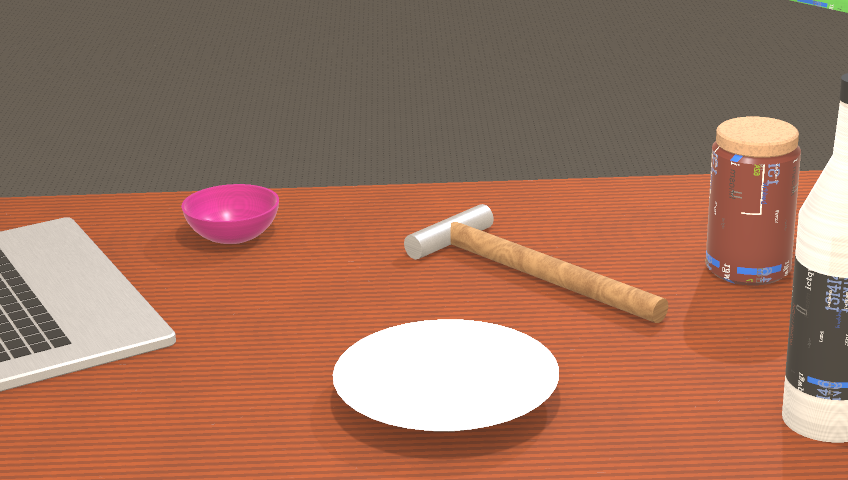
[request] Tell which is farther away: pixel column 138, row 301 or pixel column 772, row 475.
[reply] pixel column 138, row 301
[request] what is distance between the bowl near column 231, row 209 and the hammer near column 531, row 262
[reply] 1.2 ft
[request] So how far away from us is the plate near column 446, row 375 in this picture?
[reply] 4.5 ft
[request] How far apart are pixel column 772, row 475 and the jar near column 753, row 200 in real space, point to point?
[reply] 1.2 ft
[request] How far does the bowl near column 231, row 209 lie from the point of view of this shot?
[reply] 5.6 ft
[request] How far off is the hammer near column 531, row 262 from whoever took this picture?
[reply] 5.0 ft
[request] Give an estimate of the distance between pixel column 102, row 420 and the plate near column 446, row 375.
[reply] 1.0 ft
